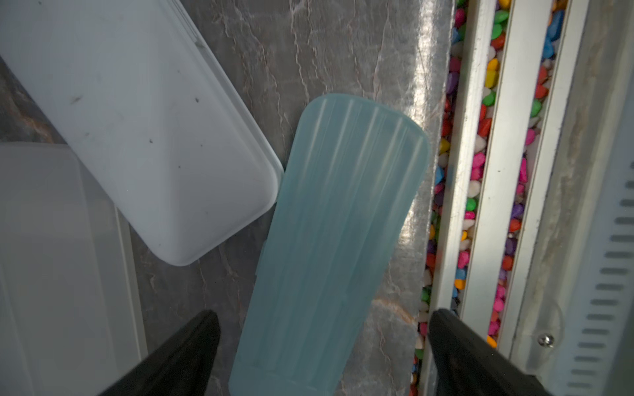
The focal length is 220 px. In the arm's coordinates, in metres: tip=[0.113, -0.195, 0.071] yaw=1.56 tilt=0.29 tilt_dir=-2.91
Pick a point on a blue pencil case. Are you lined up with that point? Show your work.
Blue pencil case: at (342, 223)
Spot straight below the gripper: (324, 266)
Gap right in the picture: about 0.011 m
Gap up in the picture: about 0.026 m
Picture right, in the arm's axes = (cos(yaw), sin(yaw)) = (cos(1.56), sin(1.56)) = (0.011, 1.000)
Picture up, in the arm's axes = (-sin(yaw), cos(yaw)) = (-1.000, 0.011)
Move = gap right * picture right + gap up * picture up = 0.011 * (0.011, 1.000) + 0.026 * (-1.000, 0.011) = (-0.026, 0.011) m
Target = tip + move = (0.113, -0.195) + (-0.026, 0.011) = (0.087, -0.184) m
Length of the move = sqrt((-0.026)^2 + 0.011^2) = 0.028 m
Lined up (within 0.02 m)? 0.028 >= 0.02, so no
